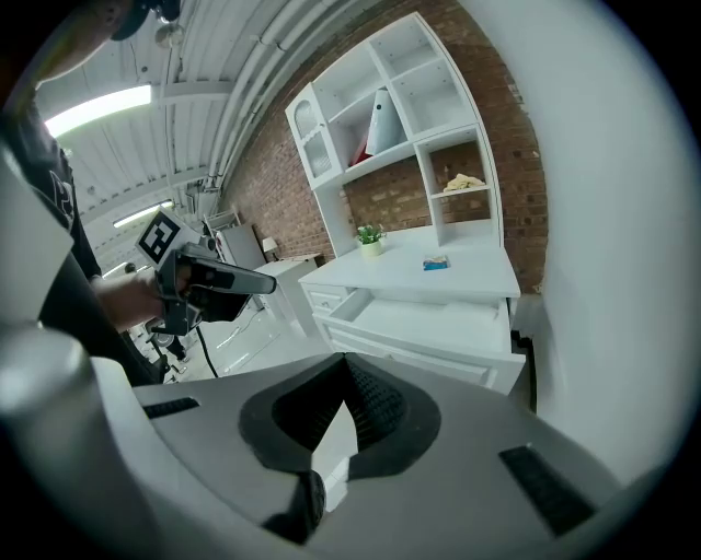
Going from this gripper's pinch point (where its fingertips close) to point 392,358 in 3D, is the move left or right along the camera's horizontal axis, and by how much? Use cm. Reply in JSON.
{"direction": "right", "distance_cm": 13.2}

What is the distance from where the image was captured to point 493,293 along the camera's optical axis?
349mm

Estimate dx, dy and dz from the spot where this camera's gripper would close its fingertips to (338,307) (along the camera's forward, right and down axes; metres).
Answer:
(0.547, -0.022, 0.083)

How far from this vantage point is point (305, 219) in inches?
69.90

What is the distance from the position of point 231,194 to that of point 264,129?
1.936 meters

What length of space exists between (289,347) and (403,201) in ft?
5.544

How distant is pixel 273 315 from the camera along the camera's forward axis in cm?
227.7

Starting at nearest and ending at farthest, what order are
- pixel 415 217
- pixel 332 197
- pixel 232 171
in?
pixel 415 217, pixel 332 197, pixel 232 171

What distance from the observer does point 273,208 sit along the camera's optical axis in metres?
2.072

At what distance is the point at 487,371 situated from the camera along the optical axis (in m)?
0.241

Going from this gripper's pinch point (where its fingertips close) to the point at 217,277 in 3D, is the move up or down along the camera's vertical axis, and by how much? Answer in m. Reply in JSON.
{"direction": "up", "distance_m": 0.049}

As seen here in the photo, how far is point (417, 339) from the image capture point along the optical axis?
348 millimetres

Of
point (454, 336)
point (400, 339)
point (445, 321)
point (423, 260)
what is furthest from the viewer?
point (423, 260)

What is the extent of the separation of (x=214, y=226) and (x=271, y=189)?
70.96 inches

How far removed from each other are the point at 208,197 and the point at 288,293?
380.2 cm

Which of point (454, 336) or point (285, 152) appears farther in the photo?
point (285, 152)

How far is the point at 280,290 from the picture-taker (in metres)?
1.527

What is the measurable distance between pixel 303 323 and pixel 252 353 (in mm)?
751

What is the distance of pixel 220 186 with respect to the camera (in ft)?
9.126

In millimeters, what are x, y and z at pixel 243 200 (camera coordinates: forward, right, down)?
(2583, -1875, -1351)

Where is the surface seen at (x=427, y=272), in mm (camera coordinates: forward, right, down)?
(571, 301, -5)

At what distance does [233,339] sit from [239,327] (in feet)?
1.110

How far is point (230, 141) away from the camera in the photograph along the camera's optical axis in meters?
1.573

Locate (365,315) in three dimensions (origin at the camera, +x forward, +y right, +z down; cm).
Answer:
(67.6, 8.0, 17.4)

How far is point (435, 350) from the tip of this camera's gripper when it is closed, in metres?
0.304

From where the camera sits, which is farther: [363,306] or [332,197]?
[332,197]

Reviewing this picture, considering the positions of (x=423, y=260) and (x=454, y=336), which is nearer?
(x=454, y=336)
